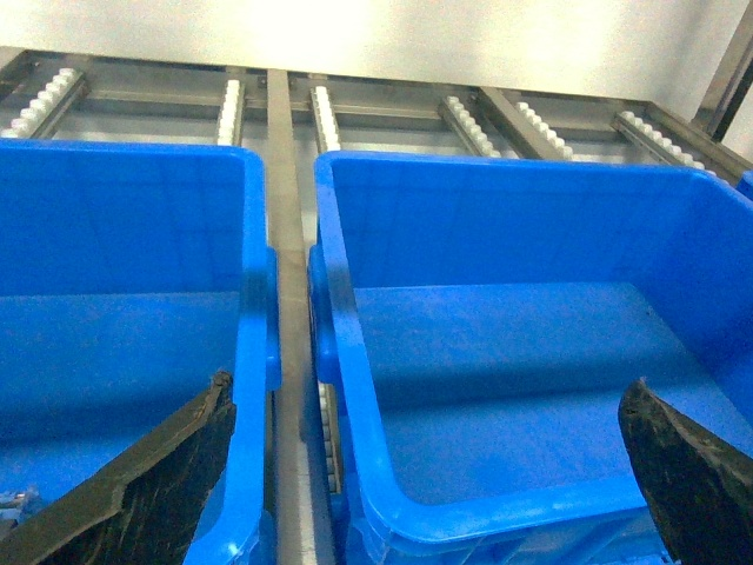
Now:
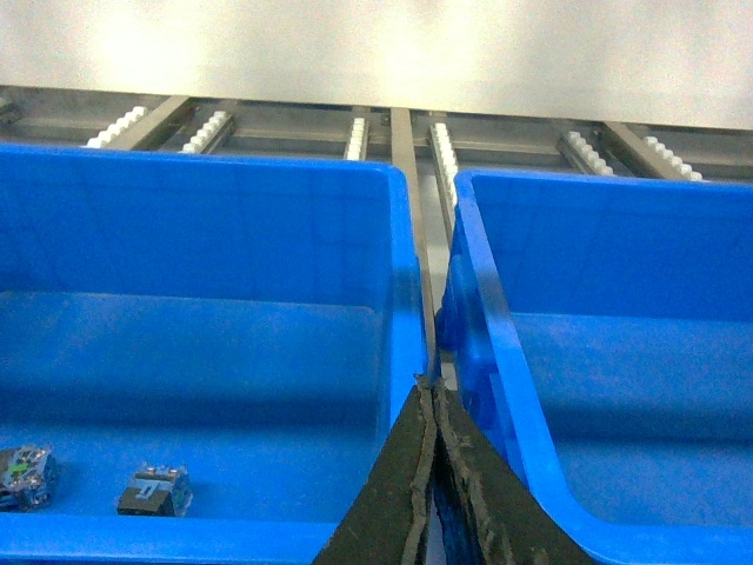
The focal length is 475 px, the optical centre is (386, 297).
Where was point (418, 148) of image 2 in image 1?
[299, 113]
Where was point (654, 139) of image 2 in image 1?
[525, 105]
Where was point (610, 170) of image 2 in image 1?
[484, 136]
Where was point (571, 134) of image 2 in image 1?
[450, 99]
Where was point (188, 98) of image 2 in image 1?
[24, 51]
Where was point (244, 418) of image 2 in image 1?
[107, 423]
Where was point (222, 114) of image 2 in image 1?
[70, 72]
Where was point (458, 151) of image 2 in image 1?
[340, 116]
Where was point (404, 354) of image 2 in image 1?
[248, 361]
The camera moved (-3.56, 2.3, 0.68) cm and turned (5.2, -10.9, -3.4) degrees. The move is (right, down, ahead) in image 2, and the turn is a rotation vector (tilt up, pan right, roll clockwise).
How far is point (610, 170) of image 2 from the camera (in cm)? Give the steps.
In image 1: (484, 136)
Lens distortion: small
With the camera's turn undone = (484, 136) rotated by (-5.2, 10.9, 3.4) degrees = (588, 184)
Disparity in x = 588 − 610 = -22 px
Pixels from centre = 588 − 386 = 202 px
Depth = (focal length × move right − pixels from centre × move ahead) ÷ disparity = (475 × (-3.56) − 202 × 0.68) ÷ (-22) = (-1691 − 137.36) ÷ (-22) = -1828.36 ÷ (-22) = 83.1 cm
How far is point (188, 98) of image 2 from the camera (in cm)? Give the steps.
In image 1: (24, 51)
Lens distortion: small
With the camera's turn undone = (24, 51) rotated by (-5.2, 10.9, 3.4) degrees = (172, 111)
Disparity in x = 172 − 188 = -16 px
Pixels from centre = 172 − 386 = -214 px
Depth = (focal length × move right − pixels from centre × move ahead) ÷ disparity = (475 × (-3.56) − (-214) × 0.68) ÷ (-16) = (-1691 − (-145.52)) ÷ (-16) = -1545.48 ÷ (-16) = 96.6 cm
